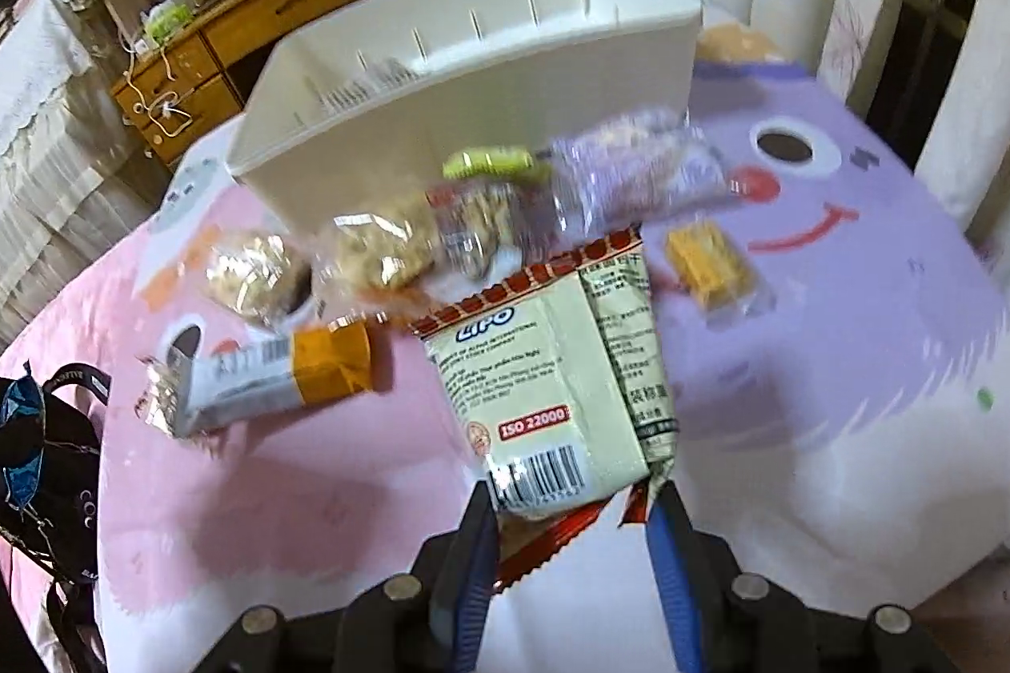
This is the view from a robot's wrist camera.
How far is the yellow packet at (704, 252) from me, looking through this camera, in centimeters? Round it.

23 cm

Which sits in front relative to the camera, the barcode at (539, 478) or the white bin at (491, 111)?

The barcode

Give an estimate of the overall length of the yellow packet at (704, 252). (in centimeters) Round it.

5 cm

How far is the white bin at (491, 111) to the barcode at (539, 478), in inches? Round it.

9 in

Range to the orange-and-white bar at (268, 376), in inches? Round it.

9 in

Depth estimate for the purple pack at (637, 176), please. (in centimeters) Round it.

25 cm

